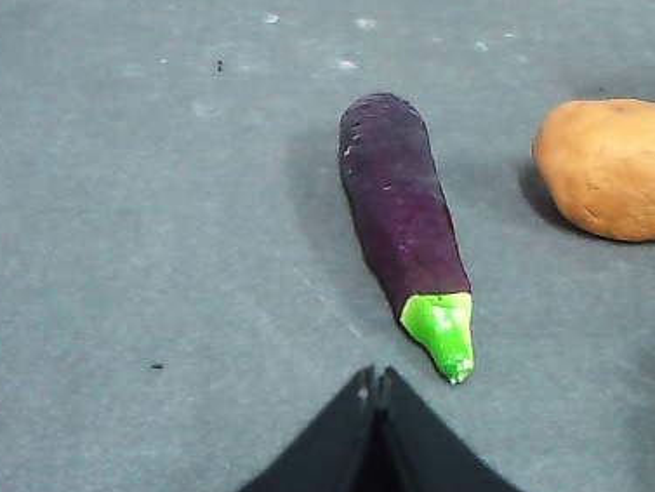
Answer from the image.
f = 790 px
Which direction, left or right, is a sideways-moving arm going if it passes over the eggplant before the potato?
right

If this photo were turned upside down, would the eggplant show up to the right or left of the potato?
right

